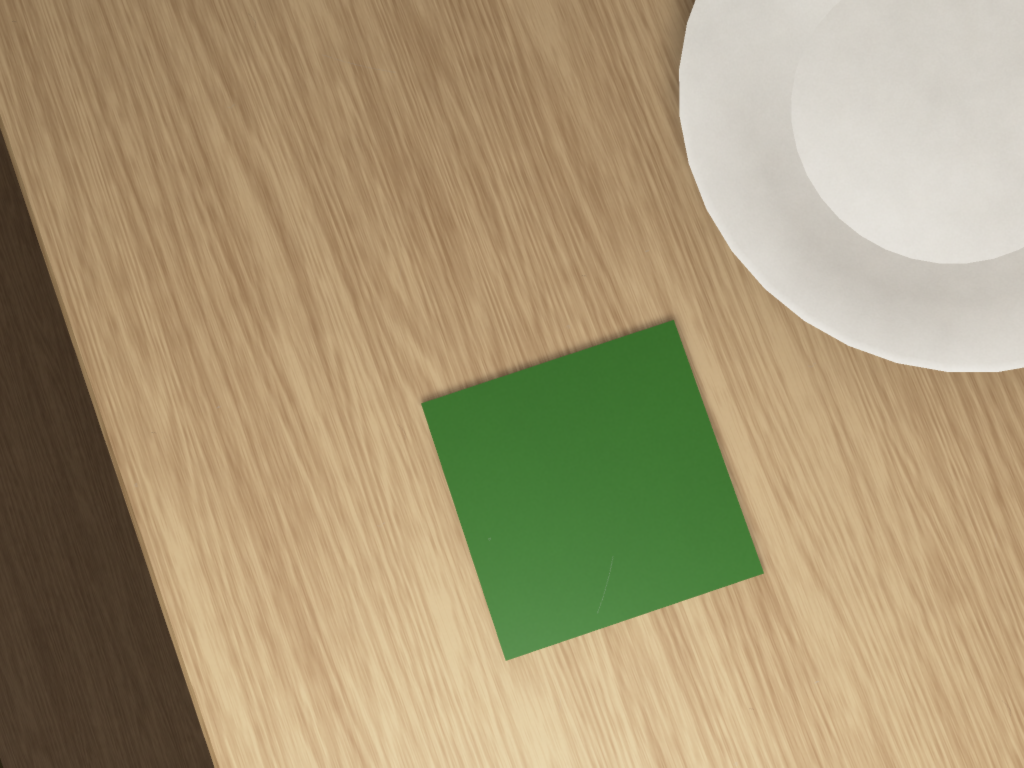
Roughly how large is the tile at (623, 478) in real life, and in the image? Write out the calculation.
True span ≈ 9.4 cm
Edge pixels: (463, 532), (718, 447)
Span in pixels = √((718 − 463)² + (532 − 447)²) = 269 px
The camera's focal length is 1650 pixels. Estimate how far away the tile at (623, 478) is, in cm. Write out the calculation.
Distance from the camera = focal length × true span ÷ span in pixels = 1650 × 9.4 ÷ 269 = 57.7 cm
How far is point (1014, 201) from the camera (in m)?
0.590
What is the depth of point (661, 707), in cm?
56.7
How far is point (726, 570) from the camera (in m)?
0.572
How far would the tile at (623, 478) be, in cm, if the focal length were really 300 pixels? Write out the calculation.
Distance from the camera = focal length × true span ÷ span in pixels = 300 × 9.4 ÷ 269 = 10.5 cm
